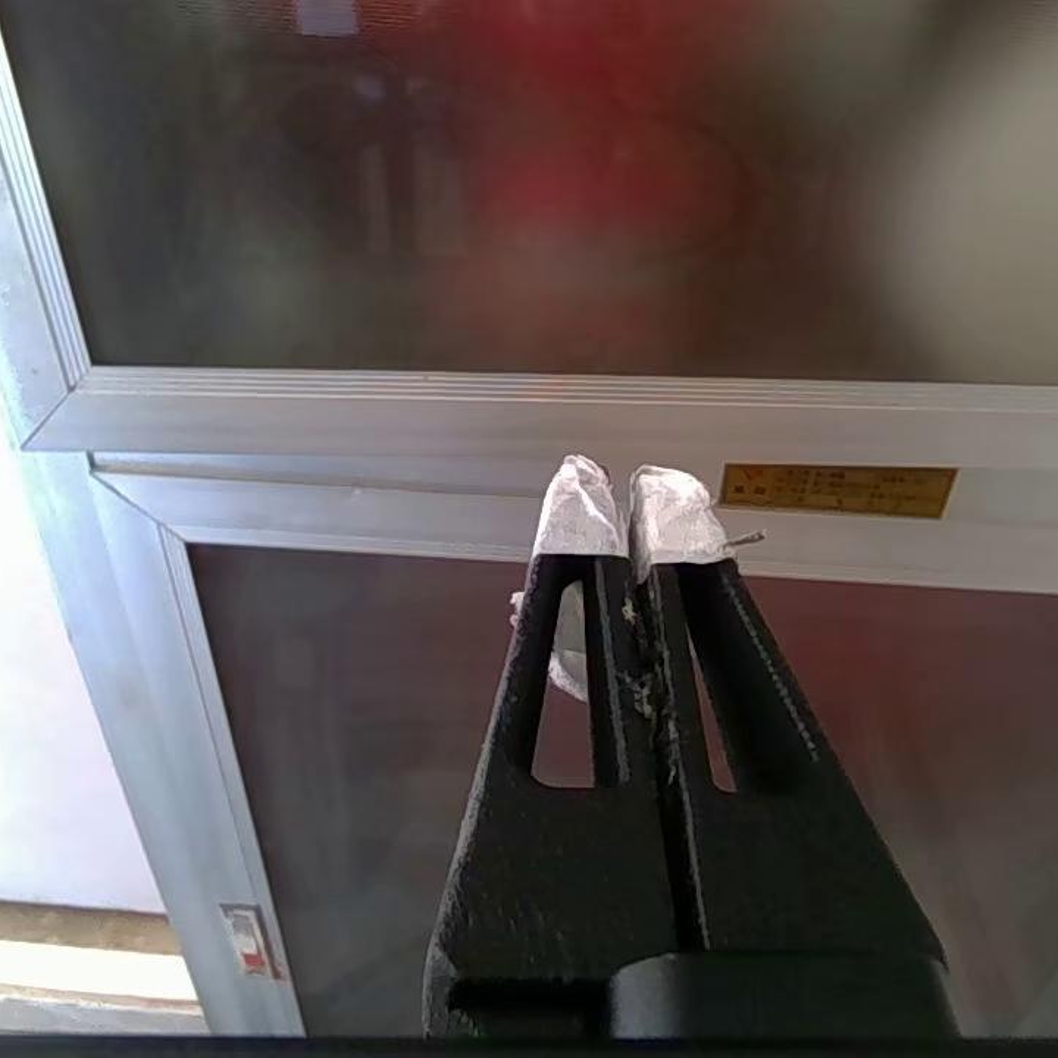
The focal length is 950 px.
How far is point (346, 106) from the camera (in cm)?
31.8
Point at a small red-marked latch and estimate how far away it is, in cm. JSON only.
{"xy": [241, 916], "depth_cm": 58.7}
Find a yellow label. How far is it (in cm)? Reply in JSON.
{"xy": [855, 490], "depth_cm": 35.9}
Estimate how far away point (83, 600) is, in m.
0.441
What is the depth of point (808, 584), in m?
0.387
